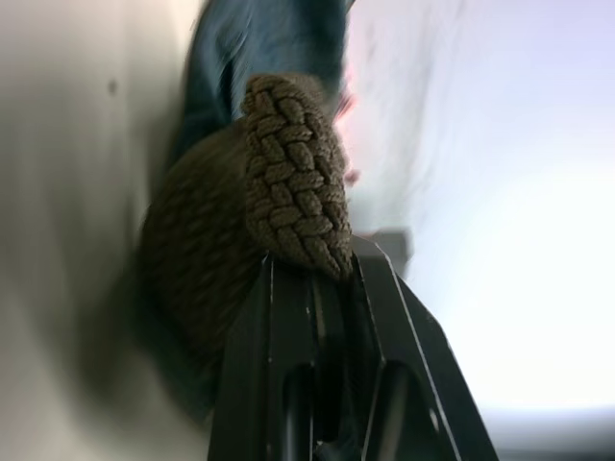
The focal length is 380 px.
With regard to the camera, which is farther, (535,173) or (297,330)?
(535,173)

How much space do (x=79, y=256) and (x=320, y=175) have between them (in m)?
0.054

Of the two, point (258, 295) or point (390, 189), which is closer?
point (258, 295)

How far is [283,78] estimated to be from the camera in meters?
0.080

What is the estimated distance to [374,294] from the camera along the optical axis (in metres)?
0.065

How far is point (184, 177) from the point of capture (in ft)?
0.314

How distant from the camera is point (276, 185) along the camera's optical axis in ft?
0.238

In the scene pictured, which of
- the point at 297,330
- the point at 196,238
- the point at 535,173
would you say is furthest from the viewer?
the point at 535,173

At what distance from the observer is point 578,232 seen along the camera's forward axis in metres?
0.857

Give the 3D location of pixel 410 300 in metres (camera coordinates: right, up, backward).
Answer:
(0.018, -0.012, -0.066)

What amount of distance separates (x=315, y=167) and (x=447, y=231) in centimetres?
88.4

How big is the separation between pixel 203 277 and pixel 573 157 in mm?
882

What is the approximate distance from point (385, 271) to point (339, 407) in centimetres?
2.5

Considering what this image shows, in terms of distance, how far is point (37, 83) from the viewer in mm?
67

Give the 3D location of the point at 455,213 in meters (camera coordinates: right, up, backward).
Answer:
(0.339, 0.037, -0.855)

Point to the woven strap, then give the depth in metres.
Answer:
(287, 182), 0.072 metres

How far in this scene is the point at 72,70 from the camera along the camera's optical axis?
0.244ft

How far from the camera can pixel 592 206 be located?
2.657ft
